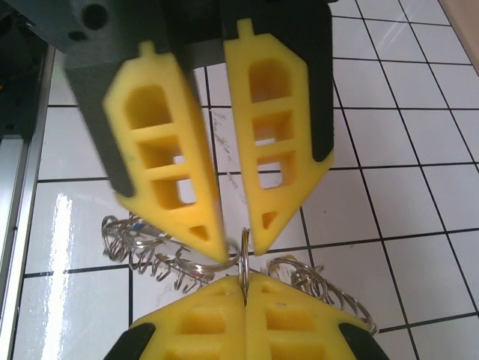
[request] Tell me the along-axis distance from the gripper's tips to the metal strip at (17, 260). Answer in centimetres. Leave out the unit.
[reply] 15.5
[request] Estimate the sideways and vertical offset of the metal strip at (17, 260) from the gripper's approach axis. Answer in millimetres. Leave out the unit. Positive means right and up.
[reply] (-221, -125)
